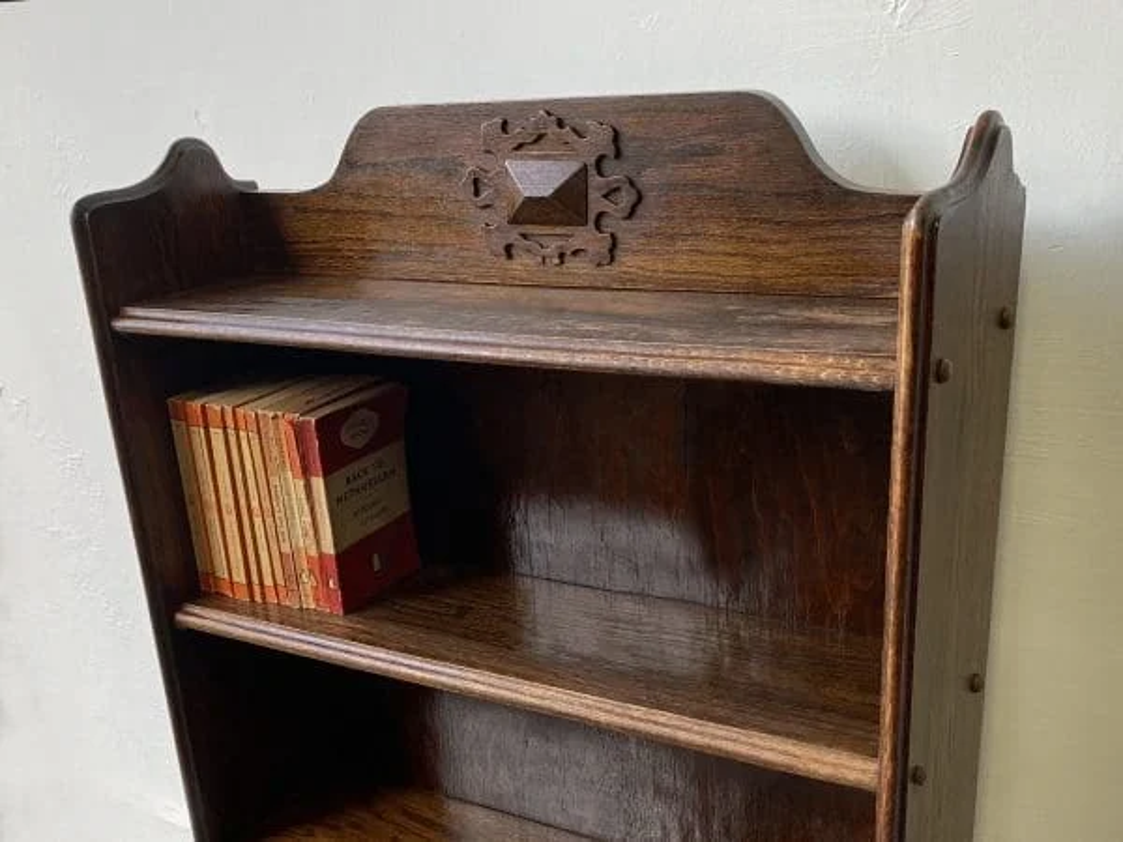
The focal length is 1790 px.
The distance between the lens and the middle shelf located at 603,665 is 1.5 m.
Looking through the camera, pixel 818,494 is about 1.5 m away.
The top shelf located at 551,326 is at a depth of 1.3 m.
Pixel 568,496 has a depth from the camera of 1.6 m.
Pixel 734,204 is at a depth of 1.4 m.
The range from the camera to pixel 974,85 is 1.4 m.
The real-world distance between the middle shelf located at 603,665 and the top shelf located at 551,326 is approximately 0.3 m.
